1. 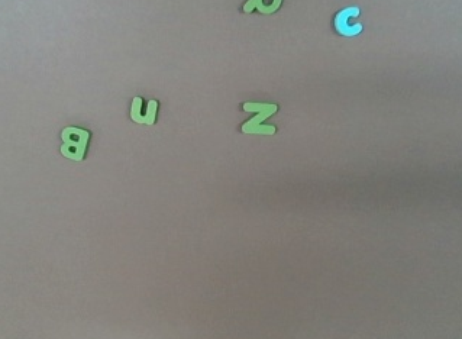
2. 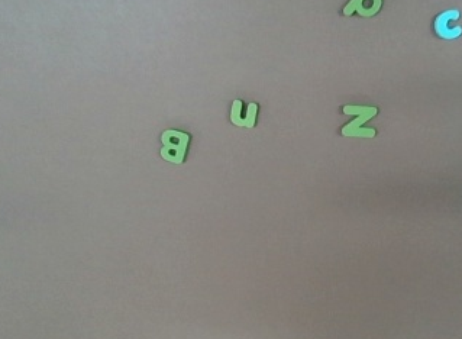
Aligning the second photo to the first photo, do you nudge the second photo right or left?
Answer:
Left.
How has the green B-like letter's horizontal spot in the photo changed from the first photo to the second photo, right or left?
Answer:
Right.
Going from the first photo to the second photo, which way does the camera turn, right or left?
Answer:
Left.
